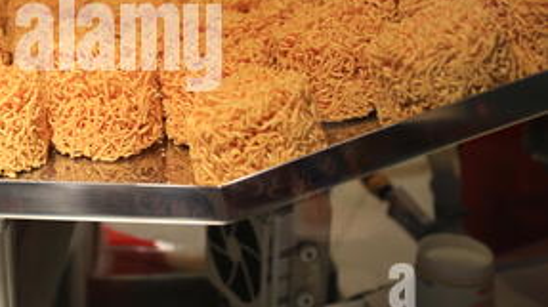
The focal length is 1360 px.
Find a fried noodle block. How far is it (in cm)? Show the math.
Pixel: (438, 58)
Edge pixels: (375, 86), (501, 31)
Size in the image = √((501 - 375)² + (86 - 31)²) = 137 px
Real size ≈ 9.2 cm
Distance = focal length · real size / size in the image = 1360 · 9.2 / 137 = 91.3 cm
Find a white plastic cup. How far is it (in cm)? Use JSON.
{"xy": [453, 285], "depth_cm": 111.9}
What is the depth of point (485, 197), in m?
1.353
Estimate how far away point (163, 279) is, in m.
1.308
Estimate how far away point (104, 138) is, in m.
0.940
